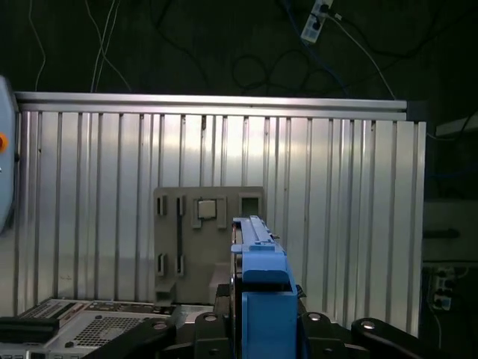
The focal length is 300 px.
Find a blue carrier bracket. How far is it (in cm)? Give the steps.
Position in the image: (269, 291)
Edges: (243, 290), (295, 285)
Size in the image = √((295 - 243)² + (290 - 285)²) = 52 px
True size ≈ 2.1 cm
Distance from the camera = focal length × true size / size in the image = 300 × 2.1 / 52 = 12.1 cm
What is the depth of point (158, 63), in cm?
140.2
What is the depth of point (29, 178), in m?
0.57
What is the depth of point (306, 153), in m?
0.56
